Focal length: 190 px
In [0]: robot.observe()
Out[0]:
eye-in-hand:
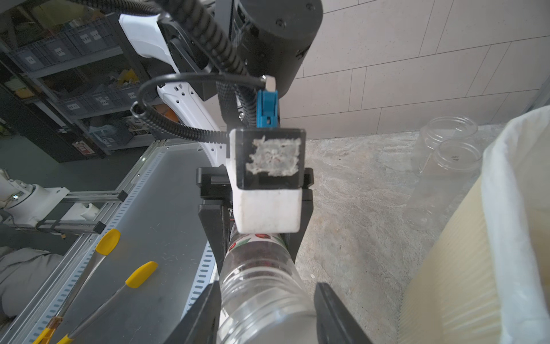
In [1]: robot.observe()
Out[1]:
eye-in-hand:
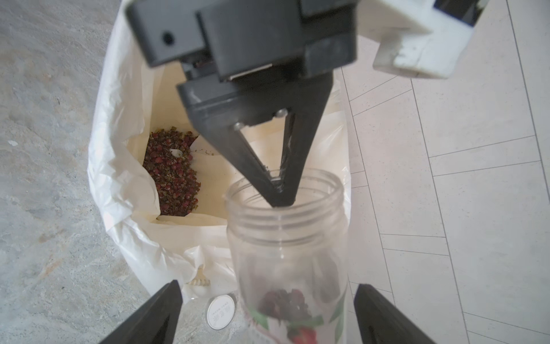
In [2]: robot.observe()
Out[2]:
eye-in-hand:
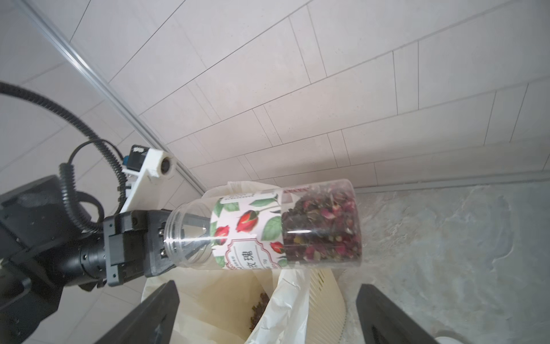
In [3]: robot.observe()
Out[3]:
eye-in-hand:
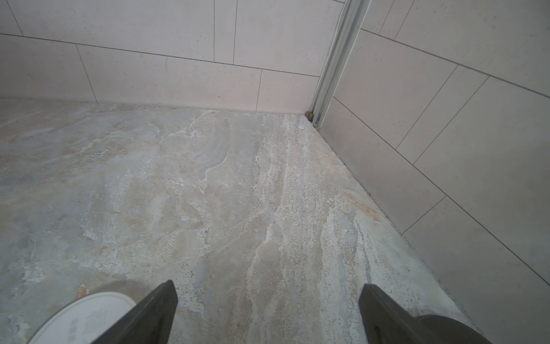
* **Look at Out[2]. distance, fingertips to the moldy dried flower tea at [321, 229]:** 5.5 cm
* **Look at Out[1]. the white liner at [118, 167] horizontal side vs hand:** left
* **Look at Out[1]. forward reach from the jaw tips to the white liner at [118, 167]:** 3.8 cm
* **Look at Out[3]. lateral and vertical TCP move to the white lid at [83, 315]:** left by 13.4 cm; down by 5.5 cm
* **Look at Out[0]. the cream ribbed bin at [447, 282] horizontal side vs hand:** right
